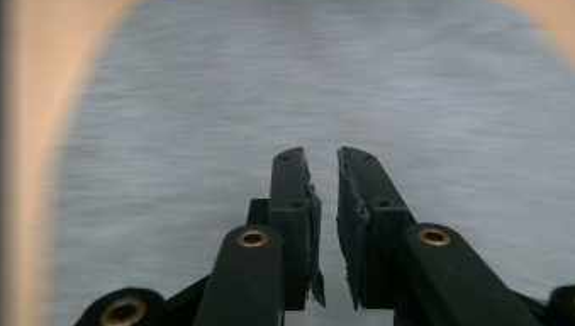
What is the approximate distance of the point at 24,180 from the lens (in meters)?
0.153

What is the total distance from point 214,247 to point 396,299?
87 mm

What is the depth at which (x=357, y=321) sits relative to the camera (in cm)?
13.7

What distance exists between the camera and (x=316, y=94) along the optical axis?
179 mm

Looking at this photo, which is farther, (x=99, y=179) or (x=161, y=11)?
(x=161, y=11)

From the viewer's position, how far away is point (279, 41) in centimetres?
19.1

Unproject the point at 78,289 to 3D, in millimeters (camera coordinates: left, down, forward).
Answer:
(77, 47, 138)

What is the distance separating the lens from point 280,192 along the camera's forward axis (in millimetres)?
82

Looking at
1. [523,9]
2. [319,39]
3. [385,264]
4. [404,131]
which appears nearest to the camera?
[385,264]

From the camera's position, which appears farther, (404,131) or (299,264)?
(404,131)

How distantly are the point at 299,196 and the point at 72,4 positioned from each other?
0.602 feet

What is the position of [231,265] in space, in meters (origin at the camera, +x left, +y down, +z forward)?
(0.009, 0.017, 0.062)

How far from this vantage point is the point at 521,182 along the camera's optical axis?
0.534ft

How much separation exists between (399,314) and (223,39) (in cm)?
15.8

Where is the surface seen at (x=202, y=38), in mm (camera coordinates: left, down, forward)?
(44, -64, 188)

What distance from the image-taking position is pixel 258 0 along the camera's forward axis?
0.659 feet

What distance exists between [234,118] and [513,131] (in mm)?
133

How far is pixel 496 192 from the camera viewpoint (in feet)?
0.524

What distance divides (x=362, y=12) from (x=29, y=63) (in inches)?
6.72

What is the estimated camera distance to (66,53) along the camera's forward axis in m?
0.178

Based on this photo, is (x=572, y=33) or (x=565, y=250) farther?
(x=572, y=33)

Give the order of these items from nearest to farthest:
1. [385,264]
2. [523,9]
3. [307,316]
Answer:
[385,264]
[307,316]
[523,9]

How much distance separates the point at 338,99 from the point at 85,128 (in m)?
0.116
